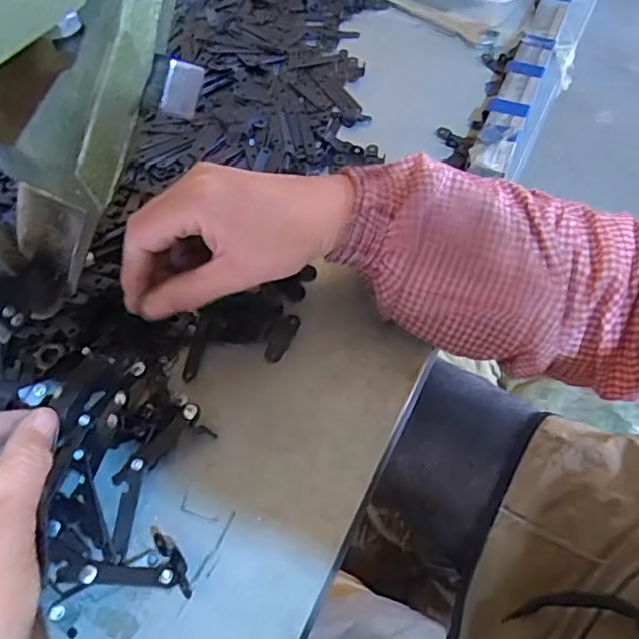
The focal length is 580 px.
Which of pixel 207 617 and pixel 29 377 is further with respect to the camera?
pixel 29 377

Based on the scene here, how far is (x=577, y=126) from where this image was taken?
1576 millimetres

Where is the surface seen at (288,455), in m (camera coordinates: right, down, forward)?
(-0.016, 0.074, 0.336)

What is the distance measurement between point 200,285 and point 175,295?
0.59 inches

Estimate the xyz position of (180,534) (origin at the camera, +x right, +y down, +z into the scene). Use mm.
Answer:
(-71, 110, 325)

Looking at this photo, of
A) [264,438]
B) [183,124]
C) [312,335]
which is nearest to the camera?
[264,438]

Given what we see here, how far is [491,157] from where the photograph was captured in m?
0.418

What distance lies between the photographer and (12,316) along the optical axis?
252 mm

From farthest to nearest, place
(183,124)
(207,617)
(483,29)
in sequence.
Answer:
1. (483,29)
2. (183,124)
3. (207,617)

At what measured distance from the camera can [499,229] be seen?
328mm

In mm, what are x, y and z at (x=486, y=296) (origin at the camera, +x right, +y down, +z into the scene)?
(99, -14, 336)

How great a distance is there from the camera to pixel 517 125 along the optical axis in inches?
17.01

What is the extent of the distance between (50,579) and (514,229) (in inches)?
11.83

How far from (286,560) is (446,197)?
0.212 m

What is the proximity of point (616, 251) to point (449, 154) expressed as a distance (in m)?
0.167

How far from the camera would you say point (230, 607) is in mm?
305

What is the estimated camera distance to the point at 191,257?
1.224ft

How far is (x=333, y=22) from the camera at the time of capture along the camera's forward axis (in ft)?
1.789

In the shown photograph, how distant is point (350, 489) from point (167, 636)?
0.109 m

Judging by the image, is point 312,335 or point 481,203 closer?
point 481,203

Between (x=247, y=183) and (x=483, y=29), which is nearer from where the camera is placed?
(x=247, y=183)

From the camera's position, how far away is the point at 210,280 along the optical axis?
1.073ft

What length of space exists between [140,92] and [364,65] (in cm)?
35.2
